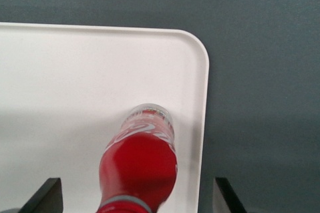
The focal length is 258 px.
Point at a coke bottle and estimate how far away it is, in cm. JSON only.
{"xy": [138, 167], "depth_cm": 13.9}
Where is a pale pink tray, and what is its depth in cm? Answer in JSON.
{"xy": [35, 87], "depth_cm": 28.1}
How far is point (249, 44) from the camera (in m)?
0.270
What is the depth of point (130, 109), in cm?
28.0
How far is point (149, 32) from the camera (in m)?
0.269
